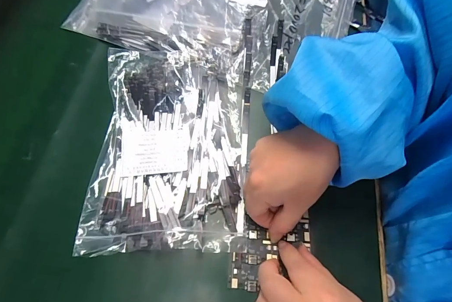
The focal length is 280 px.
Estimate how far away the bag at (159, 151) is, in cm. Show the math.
Edges: (159, 52), (159, 249)
True size ≈ 20.9 cm
Size in pixels = 249 − 52 = 197 px
Depth = focal length × true size / size in pixels = 280 × 20.9 / 197 = 29.7 cm
